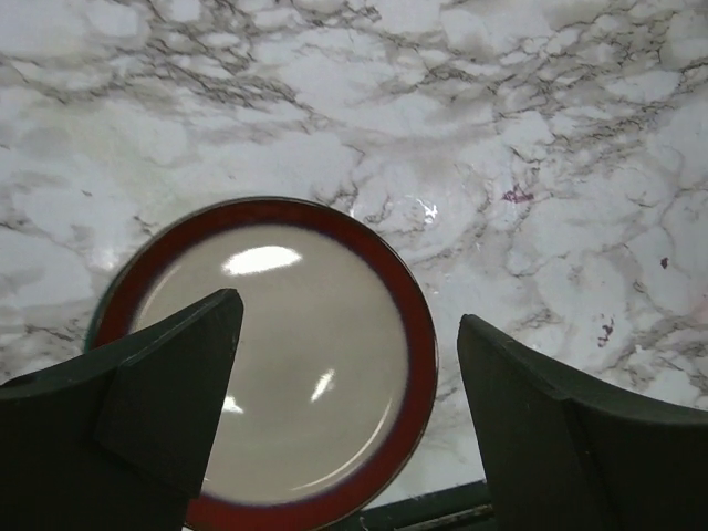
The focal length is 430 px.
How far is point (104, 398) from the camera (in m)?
0.080
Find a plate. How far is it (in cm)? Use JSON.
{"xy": [328, 403], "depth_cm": 27.3}
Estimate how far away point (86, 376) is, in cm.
7.7
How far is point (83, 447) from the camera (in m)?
0.074
